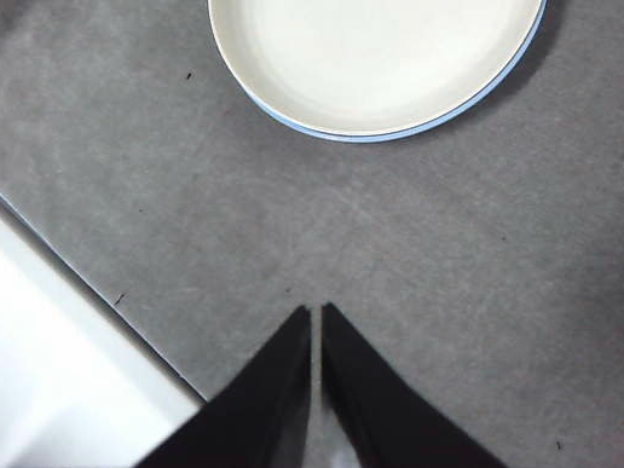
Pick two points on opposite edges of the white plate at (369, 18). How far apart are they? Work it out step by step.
True size ~ 19.5 cm
Opposite edges: (212, 21), (537, 21)
Apparent size = 537 - 212 = 325 px
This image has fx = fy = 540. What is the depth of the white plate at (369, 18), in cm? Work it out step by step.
Depth = focal length * true size / apparent size = 540 * 19.5 / 325 = 32.4 cm
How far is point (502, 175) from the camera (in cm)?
30.9
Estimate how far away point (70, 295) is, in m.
0.367
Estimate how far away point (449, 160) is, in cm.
32.0
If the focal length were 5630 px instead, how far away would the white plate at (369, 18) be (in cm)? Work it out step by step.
Depth = focal length * true size / apparent size = 5630 * 19.5 / 325 = 337.8 cm
